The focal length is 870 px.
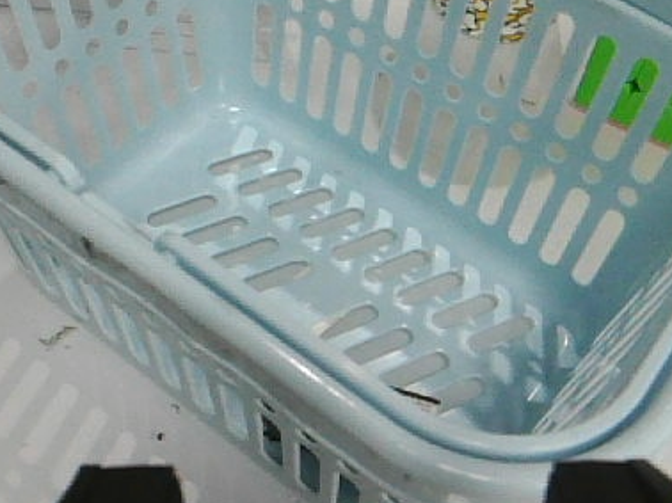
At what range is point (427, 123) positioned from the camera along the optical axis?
0.438 metres

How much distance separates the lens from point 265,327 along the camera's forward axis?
0.760ft

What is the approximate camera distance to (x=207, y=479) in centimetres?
39.3

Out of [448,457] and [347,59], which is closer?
[448,457]

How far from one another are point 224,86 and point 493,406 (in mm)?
236

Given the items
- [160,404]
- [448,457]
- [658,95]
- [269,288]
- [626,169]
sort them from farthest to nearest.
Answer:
[269,288], [160,404], [626,169], [658,95], [448,457]

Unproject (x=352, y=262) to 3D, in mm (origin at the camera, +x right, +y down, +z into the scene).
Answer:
(9, 6, 460)

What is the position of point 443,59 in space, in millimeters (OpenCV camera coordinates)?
(49, -88, 407)

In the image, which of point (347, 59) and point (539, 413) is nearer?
point (539, 413)

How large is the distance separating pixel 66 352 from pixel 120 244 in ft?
0.663

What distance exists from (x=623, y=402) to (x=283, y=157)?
1.014 ft

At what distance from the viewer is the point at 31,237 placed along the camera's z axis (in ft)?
1.203

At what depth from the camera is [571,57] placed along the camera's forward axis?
14.32 inches

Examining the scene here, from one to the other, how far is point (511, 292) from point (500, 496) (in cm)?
25.6

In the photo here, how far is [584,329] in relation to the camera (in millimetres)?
440

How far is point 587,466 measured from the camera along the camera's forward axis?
0.362 feet

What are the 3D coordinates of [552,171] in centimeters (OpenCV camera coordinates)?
(10.2, -3.7, 41.4)

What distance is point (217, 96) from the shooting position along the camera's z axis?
0.508 metres

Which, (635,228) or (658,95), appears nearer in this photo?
(658,95)

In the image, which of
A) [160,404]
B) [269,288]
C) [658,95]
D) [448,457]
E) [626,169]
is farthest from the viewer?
[269,288]

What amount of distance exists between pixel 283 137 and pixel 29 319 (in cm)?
17.2

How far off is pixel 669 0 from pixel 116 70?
9.97 inches

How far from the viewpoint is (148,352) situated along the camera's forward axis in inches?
15.03
